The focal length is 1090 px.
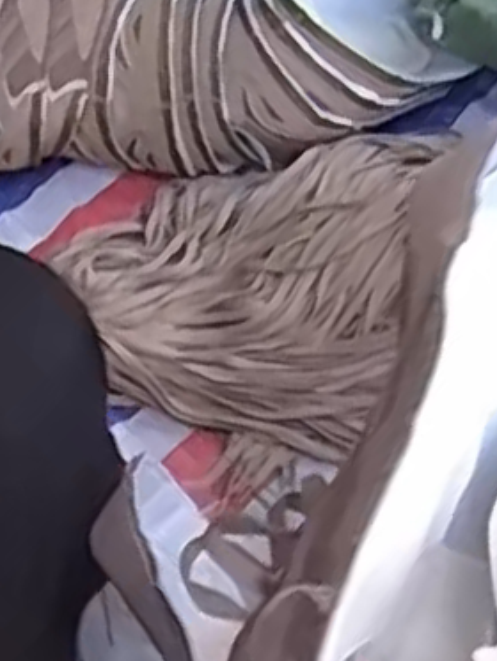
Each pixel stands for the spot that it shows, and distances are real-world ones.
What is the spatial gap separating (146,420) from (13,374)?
528 mm

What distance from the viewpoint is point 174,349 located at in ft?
2.967

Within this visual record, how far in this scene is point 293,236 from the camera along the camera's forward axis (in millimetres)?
916

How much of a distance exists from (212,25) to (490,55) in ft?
0.824

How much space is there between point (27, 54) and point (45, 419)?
24.61 inches

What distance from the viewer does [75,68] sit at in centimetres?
94.9

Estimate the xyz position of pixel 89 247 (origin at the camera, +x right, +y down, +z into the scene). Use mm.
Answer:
(-138, -73, 947)

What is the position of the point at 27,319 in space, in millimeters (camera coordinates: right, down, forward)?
(-78, -4, 386)

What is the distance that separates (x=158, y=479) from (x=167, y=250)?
1.521 ft

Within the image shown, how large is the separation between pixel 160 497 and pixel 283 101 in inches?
21.11

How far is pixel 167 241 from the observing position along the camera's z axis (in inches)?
37.89

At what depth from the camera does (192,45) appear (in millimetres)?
952

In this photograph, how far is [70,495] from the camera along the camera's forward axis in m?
0.408

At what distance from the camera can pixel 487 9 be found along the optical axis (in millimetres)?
947

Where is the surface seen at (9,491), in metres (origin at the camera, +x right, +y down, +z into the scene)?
(-0.086, 0.058, 0.393)

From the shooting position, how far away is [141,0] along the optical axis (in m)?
0.969

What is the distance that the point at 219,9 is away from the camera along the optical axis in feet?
3.184

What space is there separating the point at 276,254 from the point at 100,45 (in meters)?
0.244
